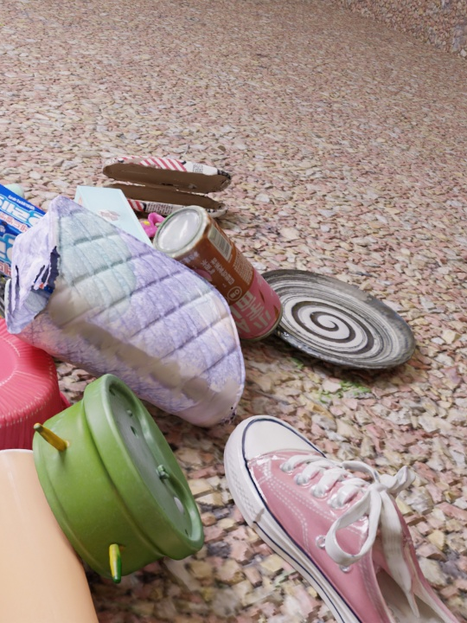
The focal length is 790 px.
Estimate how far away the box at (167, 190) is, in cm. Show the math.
Edges: (102, 168), (230, 183)
True span ≈ 15.9 cm
Span in the image = √((230 - 102)² + (183 - 168)²) = 129 px
Depth = focal length × true span / span in the image = 790 × 15.9 / 129 = 97.4 cm
